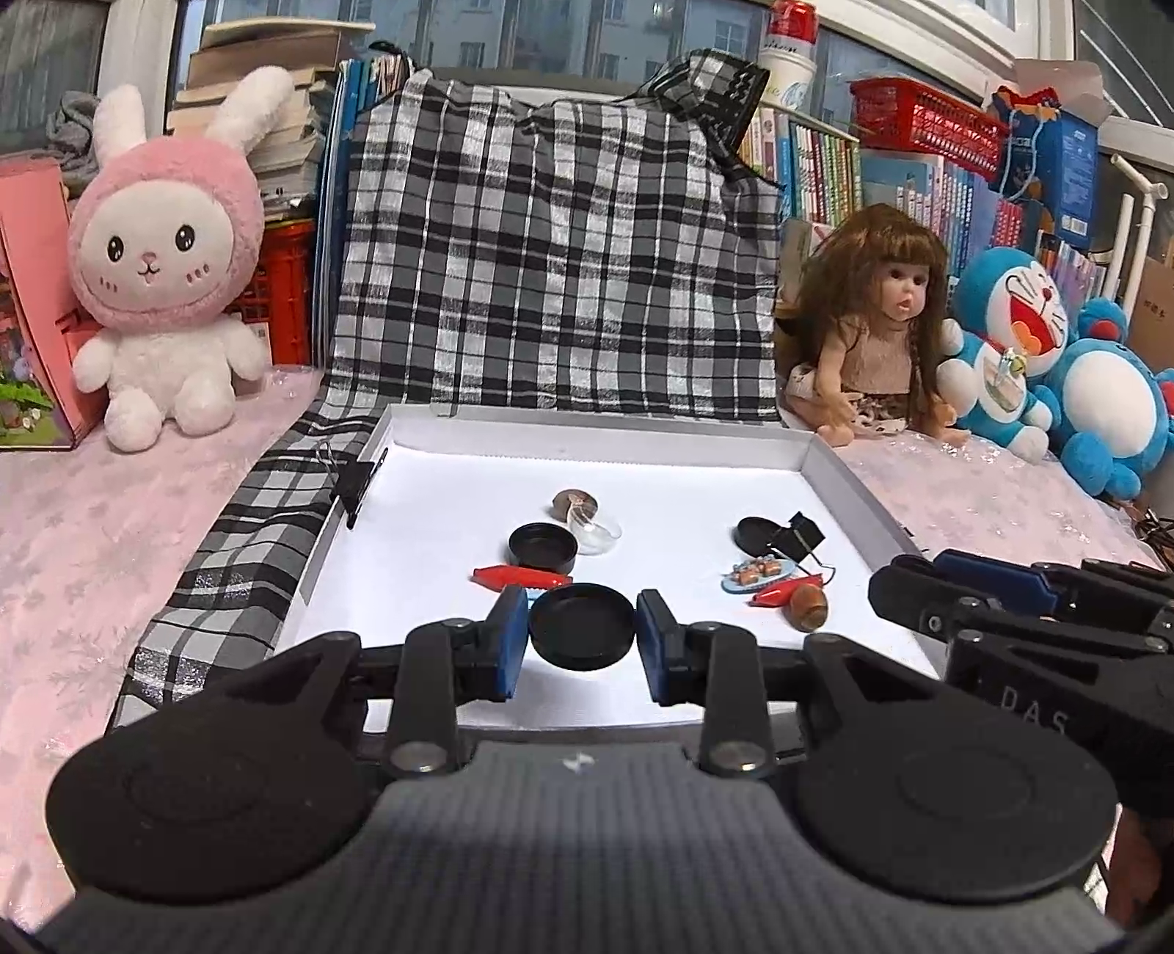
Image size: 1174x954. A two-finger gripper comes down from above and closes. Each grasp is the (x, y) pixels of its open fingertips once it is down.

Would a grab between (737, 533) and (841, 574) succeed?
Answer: Yes

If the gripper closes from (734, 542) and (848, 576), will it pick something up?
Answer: Yes

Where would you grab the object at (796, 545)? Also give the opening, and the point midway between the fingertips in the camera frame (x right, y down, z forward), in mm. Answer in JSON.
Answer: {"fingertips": [[722, 550], [833, 567]], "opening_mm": 66, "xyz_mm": [108, 50, 280]}

